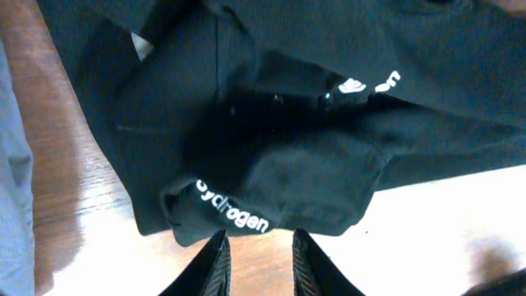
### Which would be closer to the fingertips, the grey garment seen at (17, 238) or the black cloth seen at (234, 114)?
the black cloth

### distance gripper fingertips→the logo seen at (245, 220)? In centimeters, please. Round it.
roughly 8 centimeters

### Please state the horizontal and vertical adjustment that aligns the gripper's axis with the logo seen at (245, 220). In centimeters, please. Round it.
left by 1 centimeter / down by 4 centimeters

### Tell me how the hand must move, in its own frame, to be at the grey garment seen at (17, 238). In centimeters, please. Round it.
left by 13 centimeters / down by 3 centimeters / forward by 3 centimeters

